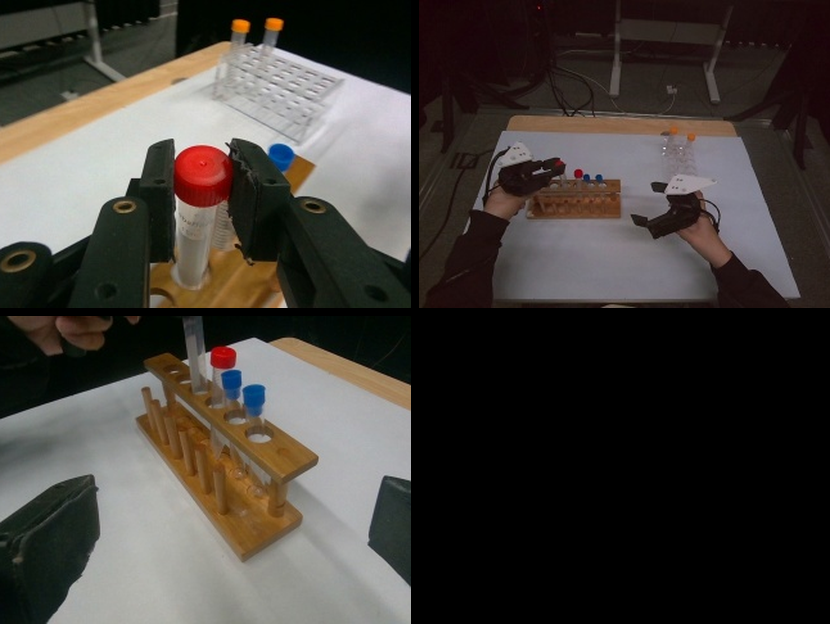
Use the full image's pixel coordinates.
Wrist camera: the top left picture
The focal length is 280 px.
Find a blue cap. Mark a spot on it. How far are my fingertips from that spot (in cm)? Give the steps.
Where the fingertips would meet: pixel (199, 172), depth ≈ 11.4 cm
Blue cap: pixel (280, 156), depth ≈ 17.6 cm
Ahead = object depth - fingertip depth = 17.6 - 11.4 = 6.2 cm
Right of the fingertips ≈ 5.6 cm
Down from the fingertips ≈ -0.6 cm
Total distance = √(ahead² + right² + down²) = √(6.2² + 5.6² + (-0.6)²) = 8.4 cm
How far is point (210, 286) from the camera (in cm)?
14.9
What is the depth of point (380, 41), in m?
0.795
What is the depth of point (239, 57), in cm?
39.9
